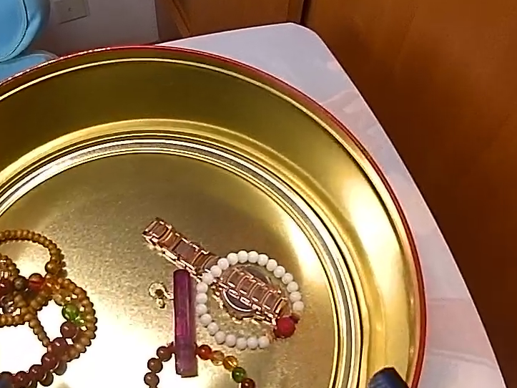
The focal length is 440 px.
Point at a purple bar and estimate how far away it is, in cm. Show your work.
Position in the image: (184, 327)
Opposite edges: (182, 269), (186, 377)
Size in the image = √((186 - 182)² + (377 - 269)²) = 108 px
True size ≈ 6.2 cm
Distance from the camera = focal length × true size / size in the image = 440 × 6.2 / 108 = 25.3 cm
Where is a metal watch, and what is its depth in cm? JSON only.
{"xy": [172, 238], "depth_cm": 26.8}
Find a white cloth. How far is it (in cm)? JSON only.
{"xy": [469, 320], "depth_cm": 24.5}
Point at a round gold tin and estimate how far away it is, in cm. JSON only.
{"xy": [390, 291], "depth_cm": 19.9}
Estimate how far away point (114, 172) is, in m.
0.28
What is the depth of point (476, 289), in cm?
30.1
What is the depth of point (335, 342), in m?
0.24
